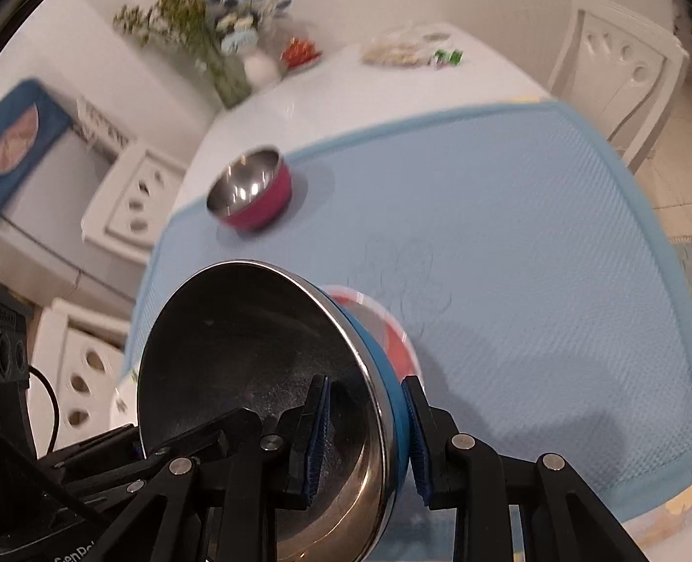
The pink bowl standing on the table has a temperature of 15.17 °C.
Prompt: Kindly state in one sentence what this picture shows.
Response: The picture shows a black gripper holding a bowl by its rim above a covered table, with another bowl and flowers farther away.

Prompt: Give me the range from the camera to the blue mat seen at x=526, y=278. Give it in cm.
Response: I'd say 22.1 centimeters.

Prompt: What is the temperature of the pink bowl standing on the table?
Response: The temperature of the pink bowl is 15.17 °C.

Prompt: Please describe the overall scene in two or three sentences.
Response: The scene is an indoor area with a table surrounded by white chairs with perforated backs. A light blue cover lies over much of the table, and a vase of flowers stands near the wall. In the foreground, a black gripper grasps a bowl with a shiny rim.

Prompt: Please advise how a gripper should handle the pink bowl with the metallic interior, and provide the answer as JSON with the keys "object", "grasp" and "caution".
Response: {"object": "pink bowl with metallic interior", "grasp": "Pinch the rim with one finger inside and one finger outside the wall.", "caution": "Keep the bowl level while lifting and avoid excessive force on the rim."}

